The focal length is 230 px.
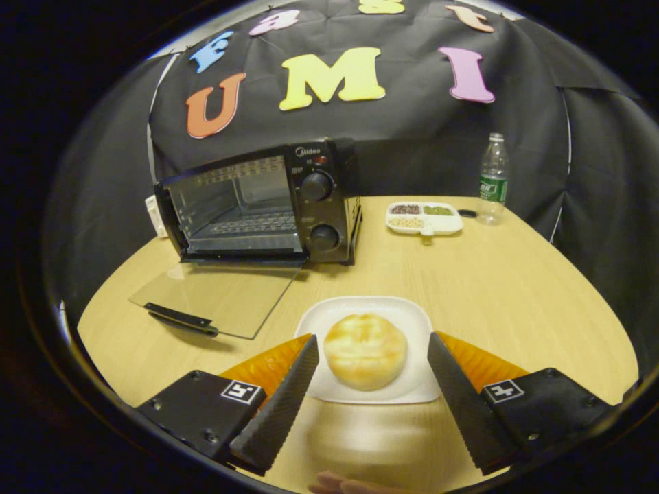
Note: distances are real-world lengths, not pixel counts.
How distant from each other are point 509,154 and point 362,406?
0.842m

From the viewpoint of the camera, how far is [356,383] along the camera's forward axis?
146 mm

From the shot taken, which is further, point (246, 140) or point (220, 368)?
point (246, 140)

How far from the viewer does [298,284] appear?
320mm

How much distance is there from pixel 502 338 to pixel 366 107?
737 mm

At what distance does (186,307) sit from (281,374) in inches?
12.41

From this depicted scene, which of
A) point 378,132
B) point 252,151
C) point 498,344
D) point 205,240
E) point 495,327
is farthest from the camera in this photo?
point 378,132

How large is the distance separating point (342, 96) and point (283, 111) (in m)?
0.203

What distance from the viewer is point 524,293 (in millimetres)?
201

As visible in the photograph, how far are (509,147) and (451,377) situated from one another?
31.61 inches

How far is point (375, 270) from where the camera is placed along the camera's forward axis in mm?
320

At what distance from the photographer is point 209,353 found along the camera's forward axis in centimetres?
21.7

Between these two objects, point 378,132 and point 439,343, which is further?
point 378,132

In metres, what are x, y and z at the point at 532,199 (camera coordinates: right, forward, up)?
(0.720, 0.523, 0.210)

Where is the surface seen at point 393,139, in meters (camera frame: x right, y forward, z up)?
(0.184, 0.587, 0.382)

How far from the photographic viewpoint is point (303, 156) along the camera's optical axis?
24.2 centimetres

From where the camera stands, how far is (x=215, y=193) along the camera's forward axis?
1.425ft

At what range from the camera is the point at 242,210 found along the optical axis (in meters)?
0.523

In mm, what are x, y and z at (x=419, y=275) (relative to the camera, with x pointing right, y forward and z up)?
(127, 291, -46)

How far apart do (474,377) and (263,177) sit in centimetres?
55.6

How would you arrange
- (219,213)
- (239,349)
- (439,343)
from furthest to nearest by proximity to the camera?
1. (219,213)
2. (239,349)
3. (439,343)

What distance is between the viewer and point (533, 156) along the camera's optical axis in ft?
1.464
